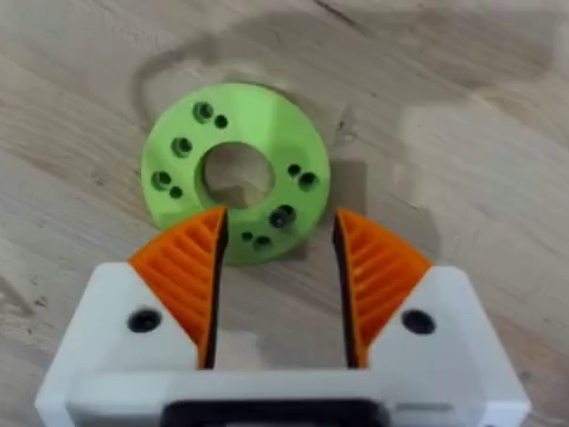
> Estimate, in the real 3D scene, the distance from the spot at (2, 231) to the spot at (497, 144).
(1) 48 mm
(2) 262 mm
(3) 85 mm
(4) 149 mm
2
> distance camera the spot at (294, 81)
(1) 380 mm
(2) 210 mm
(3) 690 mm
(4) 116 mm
2
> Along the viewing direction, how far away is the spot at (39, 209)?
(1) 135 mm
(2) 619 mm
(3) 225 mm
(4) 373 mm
3
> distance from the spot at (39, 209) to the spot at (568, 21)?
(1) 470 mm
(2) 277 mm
2
